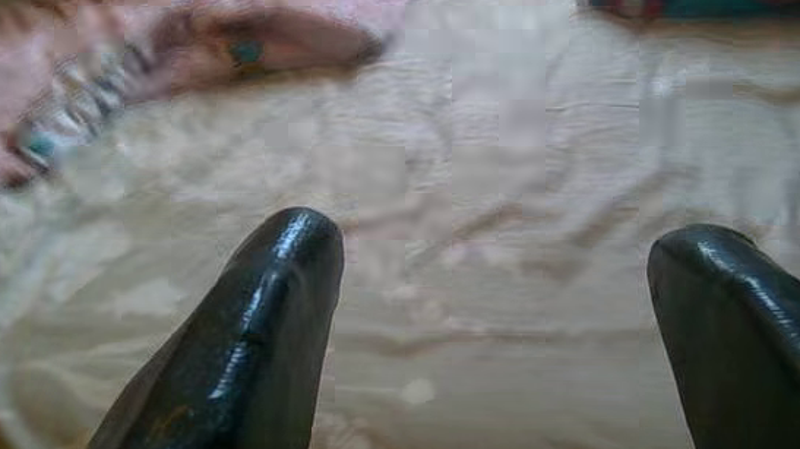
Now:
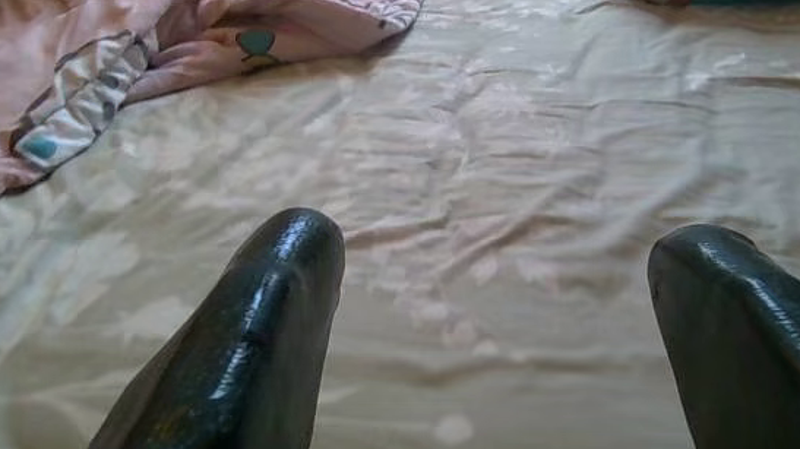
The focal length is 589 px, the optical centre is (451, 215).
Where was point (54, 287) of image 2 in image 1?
[52, 270]
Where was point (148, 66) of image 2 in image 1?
[142, 73]
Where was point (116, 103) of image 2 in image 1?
[111, 105]
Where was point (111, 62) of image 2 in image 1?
[108, 68]
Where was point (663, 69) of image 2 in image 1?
[630, 76]
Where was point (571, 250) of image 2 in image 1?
[533, 238]
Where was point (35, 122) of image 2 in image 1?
[35, 122]
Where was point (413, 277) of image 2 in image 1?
[386, 261]
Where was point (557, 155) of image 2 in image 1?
[527, 153]
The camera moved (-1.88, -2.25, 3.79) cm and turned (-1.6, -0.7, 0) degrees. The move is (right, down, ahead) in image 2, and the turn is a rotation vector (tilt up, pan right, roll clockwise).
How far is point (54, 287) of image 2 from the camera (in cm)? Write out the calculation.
Same point in image 1: (52, 270)
Lens distortion: small
Corrected for the turn = (52, 270) rotated by (1.6, 0.7, 0) degrees = (63, 253)
Shift in y = 253 − 287 = -34 px
Pixels from centre = 253 − 215 = 38 px
Depth = (focal length × move down − pixels from centre × move ahead) ÷ shift = (589 × (-2.25) − 38 × 3.79) ÷ (-34) = (-1325.25 − 144.02) ÷ (-34) = -1469.27 ÷ (-34) = 43.2 cm
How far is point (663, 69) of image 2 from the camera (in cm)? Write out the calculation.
Same point in image 1: (630, 76)
Lens distortion: small
Corrected for the turn = (630, 76) rotated by (1.6, 0.7, 0) degrees = (639, 58)
Shift in x = 639 − 663 = -24 px
Pixels from centre = 639 − 451 = 188 px
Depth = (focal length × move right − pixels from centre × move ahead) ÷ shift = (589 × (-1.88) − 188 × 3.79) ÷ (-24) = (-1107.32 − 712.52) ÷ (-24) = -1819.84 ÷ (-24) = 75.8 cm
